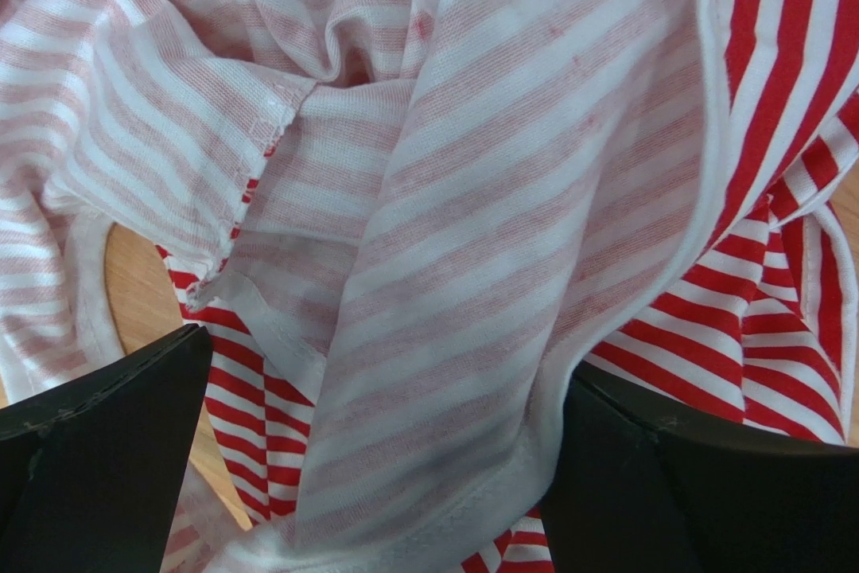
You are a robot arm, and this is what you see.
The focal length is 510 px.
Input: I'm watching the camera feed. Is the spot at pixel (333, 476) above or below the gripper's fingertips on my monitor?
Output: Below.
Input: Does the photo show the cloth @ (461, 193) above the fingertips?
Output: Yes.
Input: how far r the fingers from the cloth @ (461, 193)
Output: ~6.6 centimeters.
